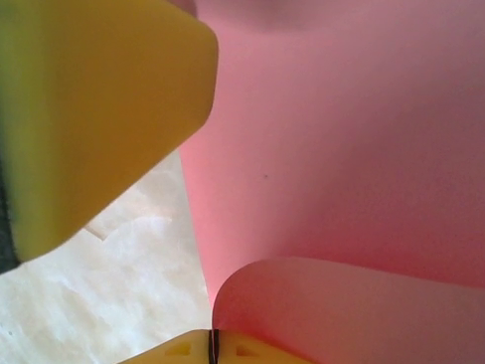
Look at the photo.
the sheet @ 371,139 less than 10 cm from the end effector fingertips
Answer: Yes
